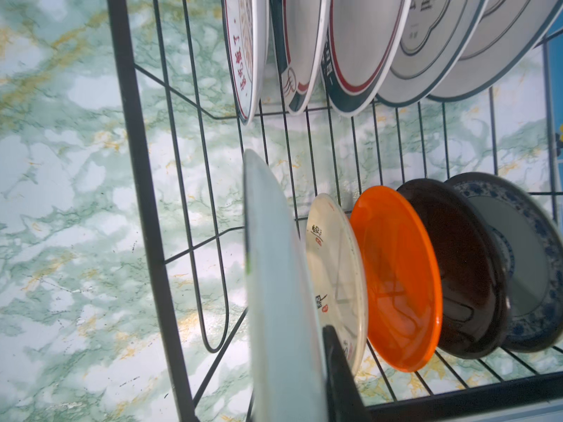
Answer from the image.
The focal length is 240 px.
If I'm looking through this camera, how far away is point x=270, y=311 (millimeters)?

From the viewpoint of this photo, point x=270, y=311 is 64 mm away.

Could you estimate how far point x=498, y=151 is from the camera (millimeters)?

The photo places point x=498, y=151 at a depth of 279 mm.

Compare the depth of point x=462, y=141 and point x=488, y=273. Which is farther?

Of the pair point x=462, y=141 and point x=488, y=273, the one farther out is point x=462, y=141.

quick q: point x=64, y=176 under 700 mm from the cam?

Yes

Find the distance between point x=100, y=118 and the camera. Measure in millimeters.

Looking through the camera, point x=100, y=118 is about 297 mm away.

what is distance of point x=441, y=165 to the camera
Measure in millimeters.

In this image, the depth of point x=441, y=165 is roughly 282 mm.

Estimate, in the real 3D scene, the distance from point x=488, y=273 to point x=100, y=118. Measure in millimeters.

Going straight from point x=488, y=273 to point x=100, y=118 covers 411 mm.

